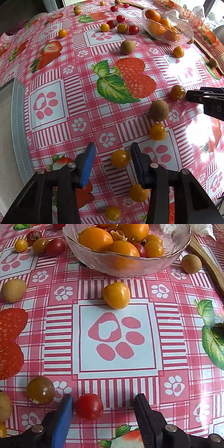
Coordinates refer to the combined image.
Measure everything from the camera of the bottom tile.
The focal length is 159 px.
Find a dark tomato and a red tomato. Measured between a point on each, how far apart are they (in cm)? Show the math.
Dark tomato: at (41, 390), depth ≈ 11.0 cm
Red tomato: at (88, 406), depth ≈ 11.1 cm
Difference in the image plane ≈ 3.7 cm
Depth difference = 11.1 - 11.0 = 0.1 cm
Distance = sqrt(difference in the image plane^2 + depth difference^2) = sqrt(3.7^2 + 0.1^2) = 3.7 cm
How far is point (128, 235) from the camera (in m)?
0.135
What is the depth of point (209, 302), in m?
0.142
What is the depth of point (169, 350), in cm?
13.3
